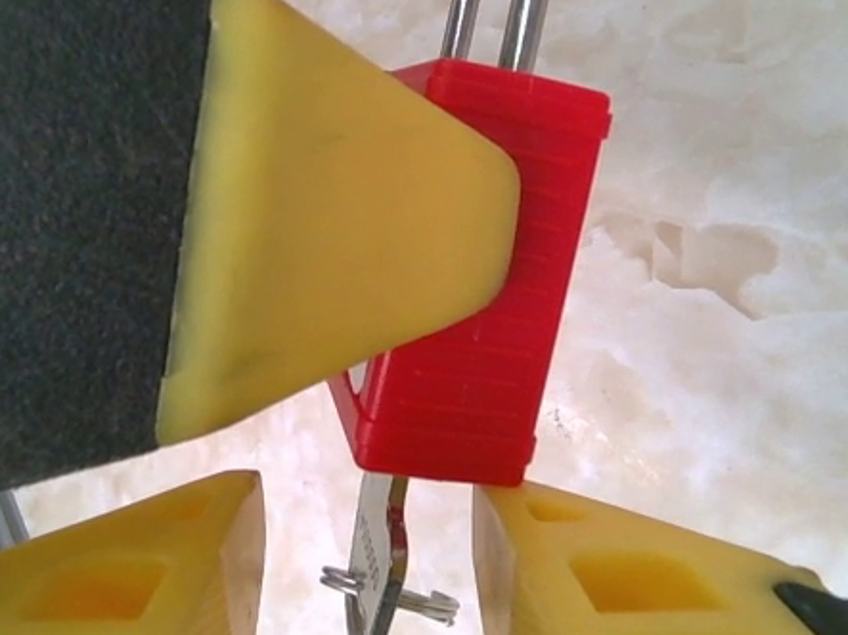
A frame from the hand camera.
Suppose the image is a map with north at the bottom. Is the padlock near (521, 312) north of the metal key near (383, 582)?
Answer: No.
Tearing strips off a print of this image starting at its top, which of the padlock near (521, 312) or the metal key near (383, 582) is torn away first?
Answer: The padlock.
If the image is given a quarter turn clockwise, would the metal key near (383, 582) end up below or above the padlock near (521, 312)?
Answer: Above.
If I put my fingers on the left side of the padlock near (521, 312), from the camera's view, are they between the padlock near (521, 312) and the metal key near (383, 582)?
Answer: Yes.
